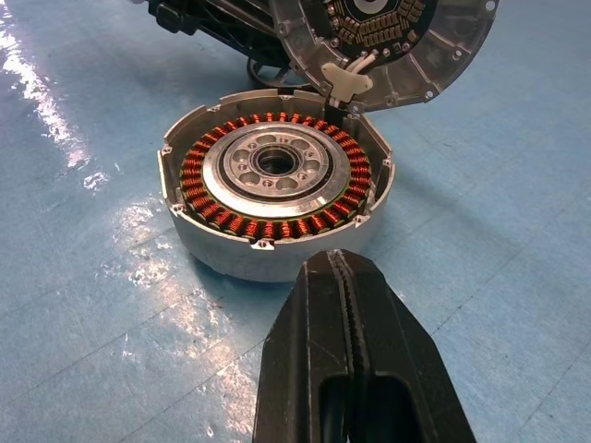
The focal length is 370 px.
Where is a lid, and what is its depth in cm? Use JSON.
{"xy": [372, 54], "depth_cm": 15.5}
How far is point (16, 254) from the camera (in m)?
0.159
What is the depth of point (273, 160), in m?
0.163
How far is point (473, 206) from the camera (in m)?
0.181
